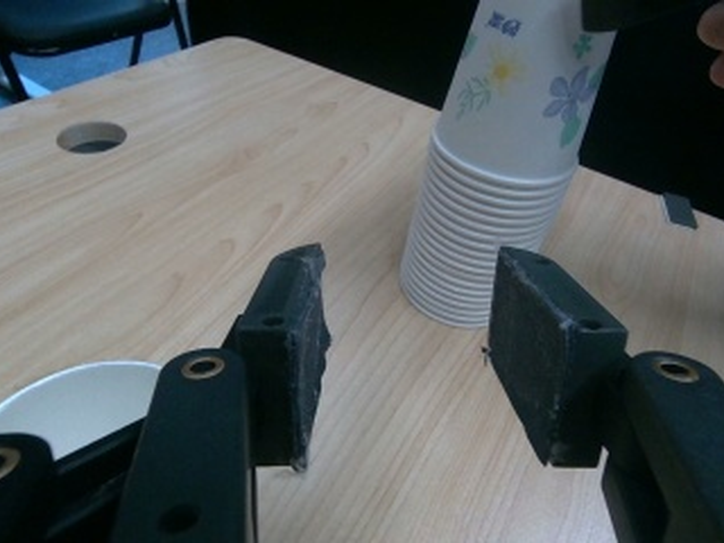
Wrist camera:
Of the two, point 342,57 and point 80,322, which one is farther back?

point 342,57

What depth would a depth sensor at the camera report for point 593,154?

It's roughly 1.090 meters from the lens.

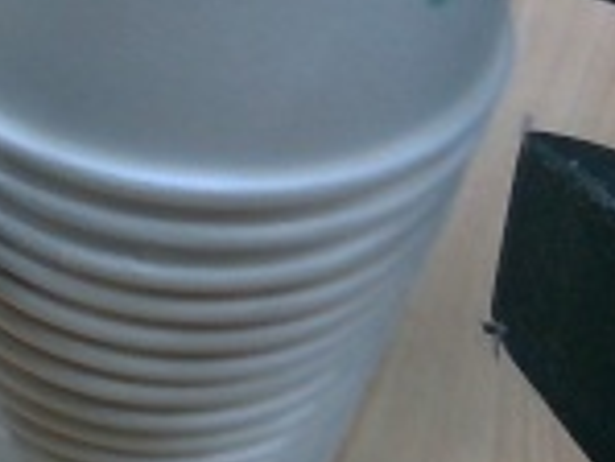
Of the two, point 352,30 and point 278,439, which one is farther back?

point 278,439

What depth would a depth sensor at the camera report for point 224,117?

It's roughly 0.072 meters from the lens.

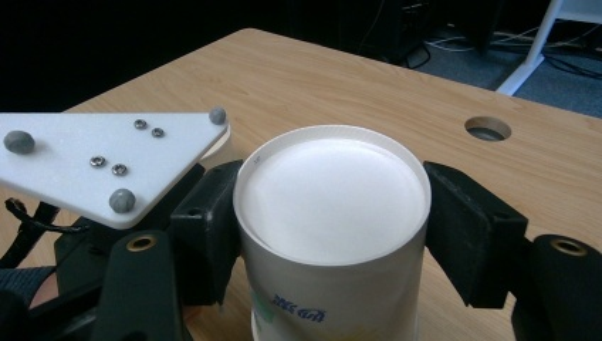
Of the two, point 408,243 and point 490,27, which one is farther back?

point 490,27

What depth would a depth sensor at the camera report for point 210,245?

It's roughly 0.071 meters from the lens.

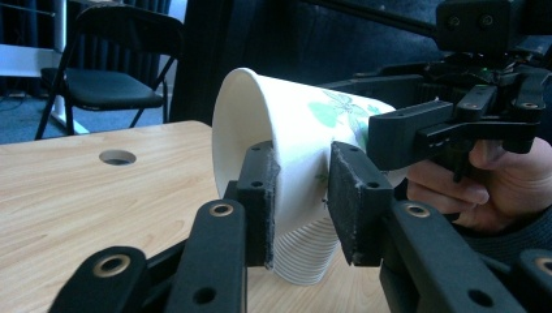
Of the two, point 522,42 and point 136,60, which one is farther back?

point 136,60

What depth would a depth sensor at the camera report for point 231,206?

It's roughly 0.071 meters from the lens.

